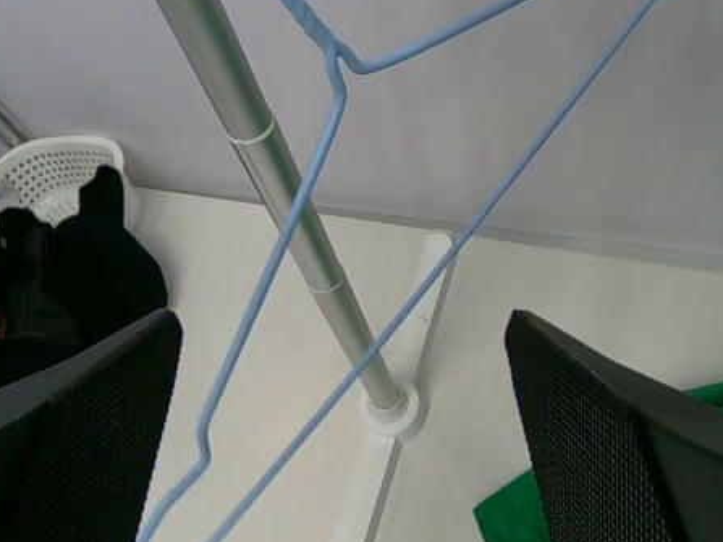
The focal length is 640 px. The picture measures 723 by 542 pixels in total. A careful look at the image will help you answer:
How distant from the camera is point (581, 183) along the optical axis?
559 millimetres

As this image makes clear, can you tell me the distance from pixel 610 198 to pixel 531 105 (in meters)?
0.123

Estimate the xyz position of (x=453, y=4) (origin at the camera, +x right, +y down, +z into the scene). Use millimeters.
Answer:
(66, -190, 444)

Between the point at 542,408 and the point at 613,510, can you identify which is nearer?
the point at 613,510

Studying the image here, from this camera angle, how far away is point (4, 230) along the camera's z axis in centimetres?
58.9

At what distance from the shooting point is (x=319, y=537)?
54.2 cm

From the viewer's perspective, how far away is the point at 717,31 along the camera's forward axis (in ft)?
1.292

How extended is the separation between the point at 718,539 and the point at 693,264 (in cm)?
56.8

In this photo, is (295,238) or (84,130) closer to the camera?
(295,238)

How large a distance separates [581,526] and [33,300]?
568mm

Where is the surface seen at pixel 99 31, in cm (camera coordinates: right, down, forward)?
(-26.3, -24.0, 61.6)

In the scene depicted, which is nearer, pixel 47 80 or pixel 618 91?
pixel 618 91

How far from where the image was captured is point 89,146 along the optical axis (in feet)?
2.692

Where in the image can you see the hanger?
(340,60)

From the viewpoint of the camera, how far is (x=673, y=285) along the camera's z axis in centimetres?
56.5

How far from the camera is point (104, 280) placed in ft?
2.246

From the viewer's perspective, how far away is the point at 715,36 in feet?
1.304

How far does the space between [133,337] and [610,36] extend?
406mm
